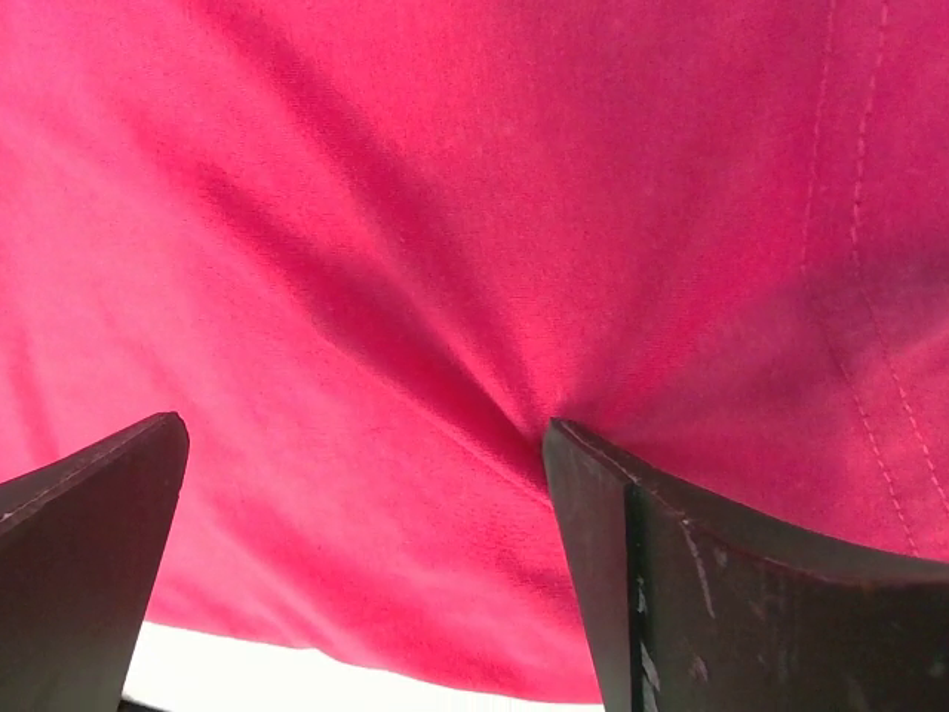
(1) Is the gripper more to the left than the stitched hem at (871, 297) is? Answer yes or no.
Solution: yes
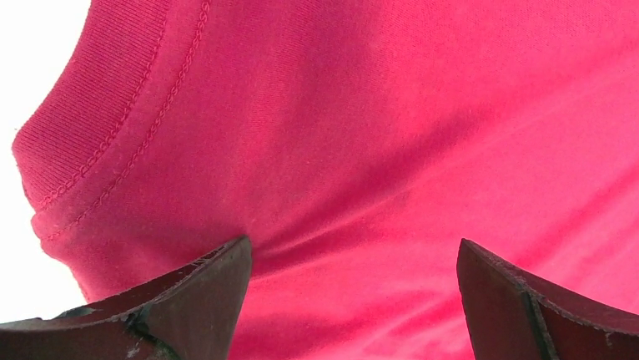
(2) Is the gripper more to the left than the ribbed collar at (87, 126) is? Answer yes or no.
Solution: no
